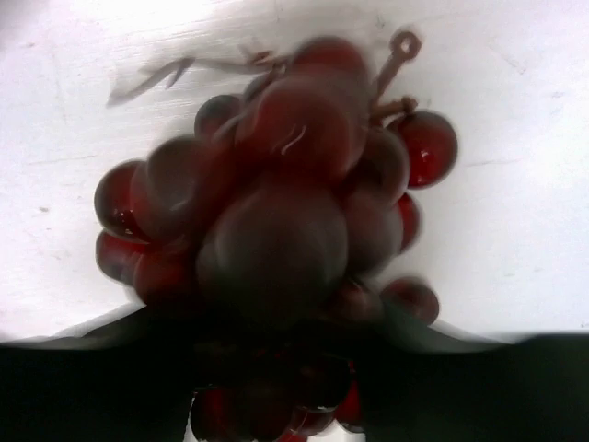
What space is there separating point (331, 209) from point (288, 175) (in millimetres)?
10

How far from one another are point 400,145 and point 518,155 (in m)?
0.069

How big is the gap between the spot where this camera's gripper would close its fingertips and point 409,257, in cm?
5.5

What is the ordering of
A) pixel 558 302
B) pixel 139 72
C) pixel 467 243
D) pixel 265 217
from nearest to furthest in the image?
1. pixel 265 217
2. pixel 139 72
3. pixel 467 243
4. pixel 558 302

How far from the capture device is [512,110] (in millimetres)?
118

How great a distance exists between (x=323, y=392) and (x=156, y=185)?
0.196 ft

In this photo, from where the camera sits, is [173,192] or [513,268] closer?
[173,192]

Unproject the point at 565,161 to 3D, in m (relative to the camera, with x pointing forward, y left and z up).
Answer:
(0.129, -0.097, 0.023)

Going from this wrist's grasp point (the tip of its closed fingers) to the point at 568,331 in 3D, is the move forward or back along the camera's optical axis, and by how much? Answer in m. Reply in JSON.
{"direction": "forward", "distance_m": 0.033}

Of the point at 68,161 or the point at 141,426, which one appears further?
the point at 68,161

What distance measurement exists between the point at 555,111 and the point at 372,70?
0.210 ft

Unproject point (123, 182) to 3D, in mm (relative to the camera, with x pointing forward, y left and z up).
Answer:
(87, 42, 10)

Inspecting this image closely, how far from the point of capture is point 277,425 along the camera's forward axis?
83 mm

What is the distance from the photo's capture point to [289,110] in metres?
0.068

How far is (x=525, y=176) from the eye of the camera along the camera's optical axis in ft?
0.433

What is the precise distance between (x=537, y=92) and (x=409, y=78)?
4.2 cm

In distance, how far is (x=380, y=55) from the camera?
0.108 m

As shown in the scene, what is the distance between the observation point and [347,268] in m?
0.076

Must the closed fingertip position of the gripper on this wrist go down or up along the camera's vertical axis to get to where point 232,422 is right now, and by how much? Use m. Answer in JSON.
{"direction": "down", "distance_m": 0.030}

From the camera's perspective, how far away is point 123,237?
8.9 centimetres

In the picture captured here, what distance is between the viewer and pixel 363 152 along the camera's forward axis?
78 mm

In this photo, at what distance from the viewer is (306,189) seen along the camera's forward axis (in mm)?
68

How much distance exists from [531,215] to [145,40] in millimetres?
150

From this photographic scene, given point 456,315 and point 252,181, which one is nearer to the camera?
point 252,181

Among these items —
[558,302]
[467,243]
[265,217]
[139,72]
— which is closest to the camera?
[265,217]

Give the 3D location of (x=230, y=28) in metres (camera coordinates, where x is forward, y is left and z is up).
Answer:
(0.101, 0.018, 0.056)

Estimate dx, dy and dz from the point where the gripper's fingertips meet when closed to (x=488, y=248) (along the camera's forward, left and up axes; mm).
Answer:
(1, -87, 7)
